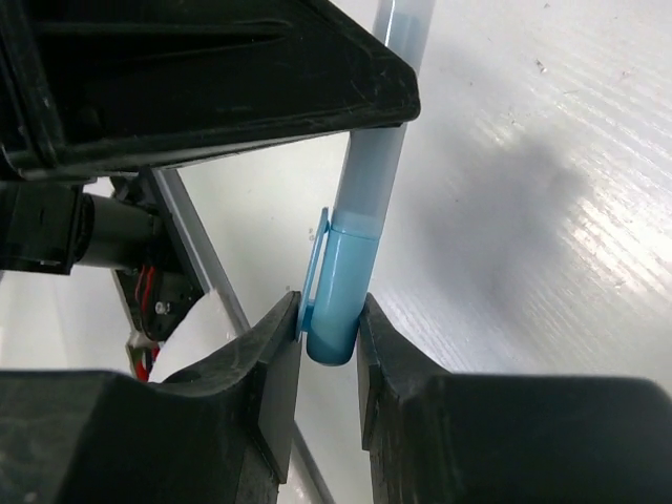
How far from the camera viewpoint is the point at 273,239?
0.29 metres

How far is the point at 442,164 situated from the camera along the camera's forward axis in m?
0.22

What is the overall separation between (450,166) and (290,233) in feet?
0.39

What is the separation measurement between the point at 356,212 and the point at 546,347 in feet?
0.39

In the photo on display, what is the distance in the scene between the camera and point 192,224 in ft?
1.19

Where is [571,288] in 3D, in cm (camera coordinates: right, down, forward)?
(9.7, 1.7, 17.5)

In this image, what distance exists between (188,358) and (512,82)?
0.966ft

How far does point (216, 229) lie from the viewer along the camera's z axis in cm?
33.8

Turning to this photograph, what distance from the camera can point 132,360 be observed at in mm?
393

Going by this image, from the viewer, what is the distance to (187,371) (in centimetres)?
7.8

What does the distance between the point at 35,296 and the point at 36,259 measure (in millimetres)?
383

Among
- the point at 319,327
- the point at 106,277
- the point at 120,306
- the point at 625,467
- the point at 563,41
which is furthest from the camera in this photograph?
the point at 106,277

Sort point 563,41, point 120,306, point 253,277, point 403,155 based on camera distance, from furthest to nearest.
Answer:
point 120,306 > point 253,277 > point 403,155 > point 563,41

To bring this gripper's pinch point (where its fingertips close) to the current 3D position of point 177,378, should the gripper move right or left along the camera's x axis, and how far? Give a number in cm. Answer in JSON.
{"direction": "left", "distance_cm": 2.4}

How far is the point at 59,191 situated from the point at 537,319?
12.91 inches

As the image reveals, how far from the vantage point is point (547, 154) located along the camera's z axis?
189mm

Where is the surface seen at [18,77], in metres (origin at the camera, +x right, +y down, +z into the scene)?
(-0.058, -0.031, 0.072)

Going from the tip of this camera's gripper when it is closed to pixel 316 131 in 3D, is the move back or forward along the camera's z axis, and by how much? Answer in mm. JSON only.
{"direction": "back", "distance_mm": 51}

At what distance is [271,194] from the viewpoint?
303mm

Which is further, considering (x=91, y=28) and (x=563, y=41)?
(x=563, y=41)

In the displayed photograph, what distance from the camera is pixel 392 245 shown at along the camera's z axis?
23.3 centimetres

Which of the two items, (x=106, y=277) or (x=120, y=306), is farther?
(x=106, y=277)

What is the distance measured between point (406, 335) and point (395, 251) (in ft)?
0.15

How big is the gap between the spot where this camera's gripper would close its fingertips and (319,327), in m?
0.03

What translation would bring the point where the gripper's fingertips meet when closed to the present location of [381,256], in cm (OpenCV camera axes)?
(2.7, -1.5, 8.7)

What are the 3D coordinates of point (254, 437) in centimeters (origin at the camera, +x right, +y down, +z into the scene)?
(-1.6, 3.4, 7.4)

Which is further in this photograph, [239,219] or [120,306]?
[120,306]
